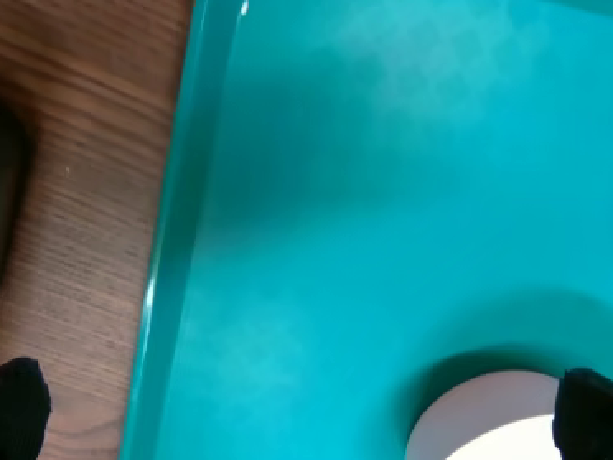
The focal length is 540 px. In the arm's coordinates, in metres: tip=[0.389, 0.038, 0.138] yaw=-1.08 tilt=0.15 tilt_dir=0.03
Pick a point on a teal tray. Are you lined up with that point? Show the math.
Teal tray: at (450, 84)
Where the gripper would land: (280, 172)
Gap right in the picture ≈ 0.071 m
Gap up in the picture ≈ 0.037 m
Picture right, in the arm's axes = (cos(yaw), sin(yaw)) = (cos(-1.08), sin(-1.08)) = (0.471, -0.882)
Picture up, in the arm's axes = (-sin(yaw), cos(yaw)) = (0.882, 0.471)
Move = gap right × picture right + gap up × picture up = 0.071 × (0.471, -0.882) + 0.037 × (0.882, 0.471) = (0.066, -0.045) m
New position = tip + move = (0.389, 0.038) + (0.066, -0.045) = (0.455, -0.007) m
Length of the move = √(0.066² + (-0.045)²) = 0.080 m
Lined up (within 0.02 m)? 0.080 ≥ 0.02, so no
